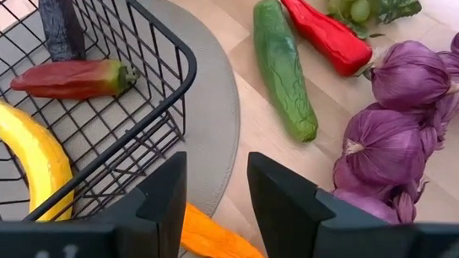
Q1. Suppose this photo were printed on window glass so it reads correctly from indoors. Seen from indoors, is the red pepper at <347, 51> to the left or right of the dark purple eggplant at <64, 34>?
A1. Right.

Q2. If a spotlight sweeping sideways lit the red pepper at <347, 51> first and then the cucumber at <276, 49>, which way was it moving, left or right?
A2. Left.

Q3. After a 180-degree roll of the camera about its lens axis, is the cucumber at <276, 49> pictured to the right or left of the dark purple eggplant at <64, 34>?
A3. Left.

